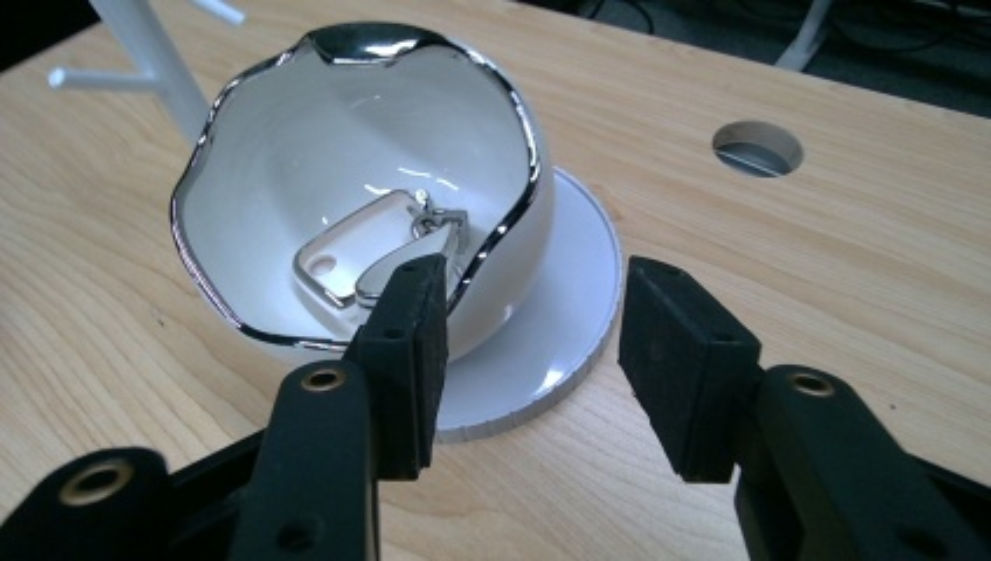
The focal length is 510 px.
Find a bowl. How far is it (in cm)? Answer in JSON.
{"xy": [370, 162], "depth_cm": 24.0}
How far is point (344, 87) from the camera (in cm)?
20.9
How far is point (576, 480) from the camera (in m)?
0.20
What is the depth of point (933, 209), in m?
0.26
